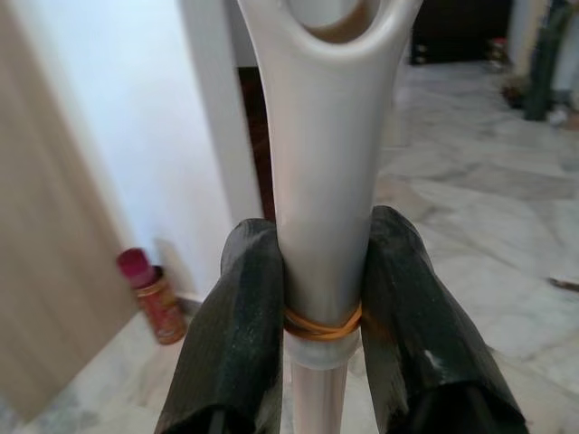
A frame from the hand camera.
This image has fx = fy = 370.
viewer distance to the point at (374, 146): 67 mm
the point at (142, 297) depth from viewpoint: 971 mm
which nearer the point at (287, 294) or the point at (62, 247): the point at (287, 294)
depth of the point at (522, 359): 911 mm
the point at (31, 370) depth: 889 mm
